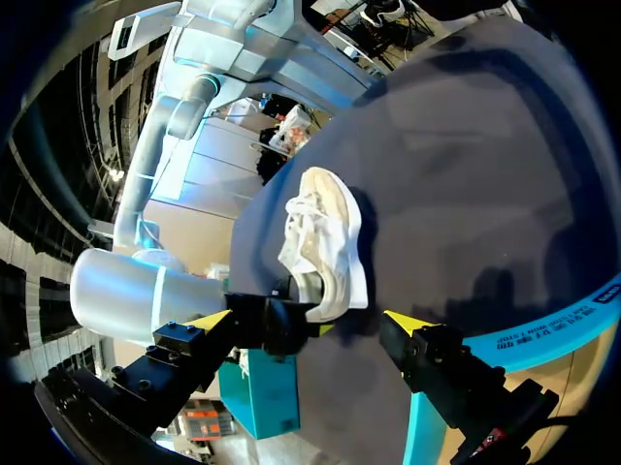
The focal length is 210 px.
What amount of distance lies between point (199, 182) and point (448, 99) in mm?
2569

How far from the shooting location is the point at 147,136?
1.355ft

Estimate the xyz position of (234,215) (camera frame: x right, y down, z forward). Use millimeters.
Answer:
(-914, -271, 2407)

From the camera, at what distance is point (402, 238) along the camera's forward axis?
1.101 feet

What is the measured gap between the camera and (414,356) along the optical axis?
0.068 meters

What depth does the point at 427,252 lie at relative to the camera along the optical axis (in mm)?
292

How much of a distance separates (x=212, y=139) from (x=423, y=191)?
2.859 m

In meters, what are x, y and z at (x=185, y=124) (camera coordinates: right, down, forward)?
(-0.362, -0.334, 0.457)

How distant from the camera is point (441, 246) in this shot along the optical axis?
0.273 m

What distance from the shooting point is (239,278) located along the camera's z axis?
957 millimetres

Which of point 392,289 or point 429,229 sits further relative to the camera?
point 392,289

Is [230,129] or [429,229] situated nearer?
[429,229]

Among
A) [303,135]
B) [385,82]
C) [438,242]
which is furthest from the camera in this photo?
[303,135]

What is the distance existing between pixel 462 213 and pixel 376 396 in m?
0.356

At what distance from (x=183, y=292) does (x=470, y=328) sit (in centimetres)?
37.0

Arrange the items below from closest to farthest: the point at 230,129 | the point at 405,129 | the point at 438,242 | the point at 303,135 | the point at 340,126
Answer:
the point at 438,242 < the point at 405,129 < the point at 340,126 < the point at 303,135 < the point at 230,129

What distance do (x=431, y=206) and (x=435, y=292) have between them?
140 millimetres

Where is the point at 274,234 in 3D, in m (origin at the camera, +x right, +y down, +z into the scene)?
(-0.124, -0.009, 0.731)

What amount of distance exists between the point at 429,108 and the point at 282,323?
0.469 metres

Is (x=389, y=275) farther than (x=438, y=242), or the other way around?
(x=389, y=275)

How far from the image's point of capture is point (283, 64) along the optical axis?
1.883 ft

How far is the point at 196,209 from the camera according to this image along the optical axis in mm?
2117

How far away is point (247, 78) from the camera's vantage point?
57.5 centimetres
